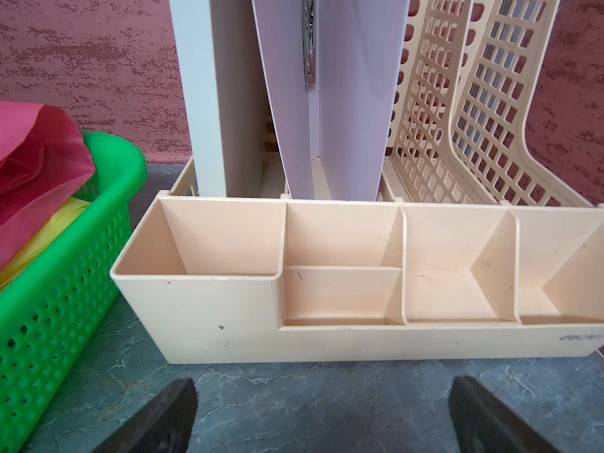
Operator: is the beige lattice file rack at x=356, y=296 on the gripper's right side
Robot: yes
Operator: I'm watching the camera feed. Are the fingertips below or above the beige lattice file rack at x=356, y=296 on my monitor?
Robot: below
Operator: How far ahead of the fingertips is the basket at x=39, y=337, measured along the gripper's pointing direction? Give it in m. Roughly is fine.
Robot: 0.05
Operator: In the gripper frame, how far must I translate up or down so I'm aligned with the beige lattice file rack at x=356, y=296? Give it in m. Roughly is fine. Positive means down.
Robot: 0.04
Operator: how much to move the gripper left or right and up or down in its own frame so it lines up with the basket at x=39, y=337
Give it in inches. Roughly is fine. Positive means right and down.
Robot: [-6, 1]
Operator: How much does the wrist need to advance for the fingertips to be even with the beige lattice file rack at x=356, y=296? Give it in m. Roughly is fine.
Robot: 0.10
